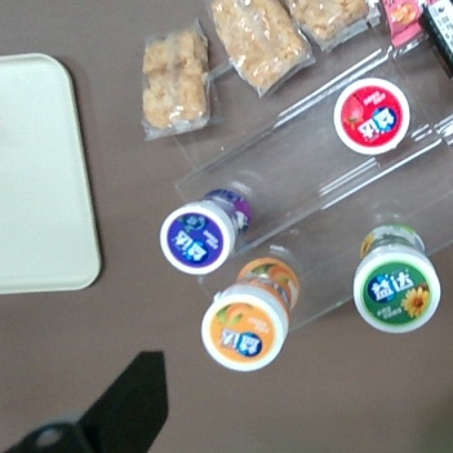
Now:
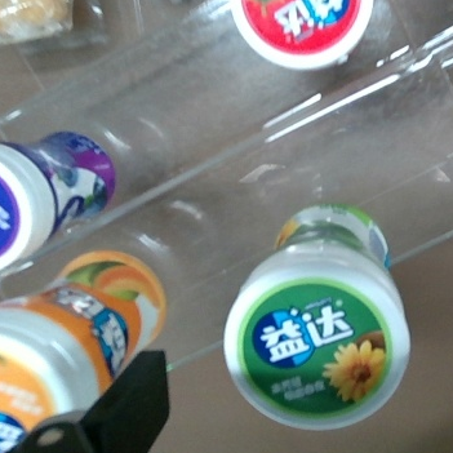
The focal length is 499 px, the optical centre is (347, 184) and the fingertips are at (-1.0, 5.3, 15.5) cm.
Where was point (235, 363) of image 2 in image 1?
[359, 302]
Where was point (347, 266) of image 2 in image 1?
[408, 253]
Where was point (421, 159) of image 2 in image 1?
[437, 194]
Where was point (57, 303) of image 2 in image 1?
[262, 283]
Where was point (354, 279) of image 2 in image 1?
[412, 259]
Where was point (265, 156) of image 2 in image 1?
[351, 200]
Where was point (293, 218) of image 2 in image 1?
[370, 233]
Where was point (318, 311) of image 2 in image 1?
[397, 274]
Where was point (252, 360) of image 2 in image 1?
[367, 300]
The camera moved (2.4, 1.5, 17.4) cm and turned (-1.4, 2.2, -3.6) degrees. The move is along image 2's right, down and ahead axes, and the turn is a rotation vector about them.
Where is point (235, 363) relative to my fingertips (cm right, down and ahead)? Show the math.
Same point in image 1: (359, 302)
Lens distortion: small
Without the rotation = (359, 302) rotated by (1.4, -2.2, 3.6) degrees = (333, 289)
Parallax in x = 333 - 235 = 98 px
Pixels from centre = 333 - 347 = -14 px
Depth = (focal length · move right - pixels from centre · move ahead) / parallax = (499 · 2.4 - (-14) · 17.4) / 98 = (1197.6 - (-243.6)) / 98 = 1441.2 / 98 = 14.7 cm
Right of the camera = (x - centre x) · depth / focal length = (235 - 347) · 14.7 / 499 = -3.3 cm
Down from the camera = (y - centre y) · depth / focal length = (363 - 184) · 14.7 / 499 = 5.3 cm
Offset = (right, down, depth) - fingertips = (-3.3, 5.3, 14.7) - (-1.0, 5.3, 15.5) = (-2.3, 0.0, -0.8) cm
Would the fingertips close on that exact spot? maybe
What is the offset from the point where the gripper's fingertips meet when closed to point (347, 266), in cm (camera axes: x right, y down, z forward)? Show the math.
Same point in image 1: (408, 253)
Lens distortion: small
Without the rotation = (408, 253) rotated by (1.4, -2.2, 3.6) degrees = (384, 243)
Parallax in x = 384 - 347 = 37 px
Pixels from centre = 384 - 347 = 37 px
Depth = (focal length · move right - pixels from centre · move ahead) / parallax = (499 · 2.4 - 37 · 17.4) / 37 = (1197.6 - 643.8) / 37 = 553.8 / 37 = 15.0 cm
Right of the camera = (x - centre x) · depth / focal length = (347 - 347) · 15.0 / 499 = 0.0 cm
Down from the camera = (y - centre y) · depth / focal length = (266 - 184) · 15.0 / 499 = 2.5 cm
Offset = (right, down, depth) - fingertips = (0.0, 2.5, 15.0) - (-1.0, 5.3, 15.5) = (1.0, -2.8, -0.5) cm
Would the fingertips close on that exact spot? no
